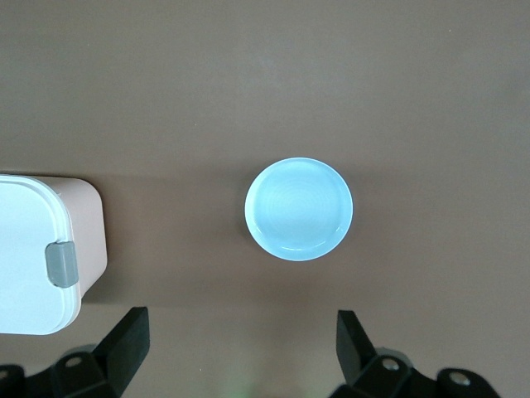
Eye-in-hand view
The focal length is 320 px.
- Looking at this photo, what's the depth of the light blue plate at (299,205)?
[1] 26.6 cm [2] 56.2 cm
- 2
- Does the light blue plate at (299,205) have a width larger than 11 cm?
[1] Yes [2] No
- 1
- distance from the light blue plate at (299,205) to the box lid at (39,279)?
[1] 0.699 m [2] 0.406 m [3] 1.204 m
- 2
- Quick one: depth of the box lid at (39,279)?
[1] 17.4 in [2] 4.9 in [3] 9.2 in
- 1
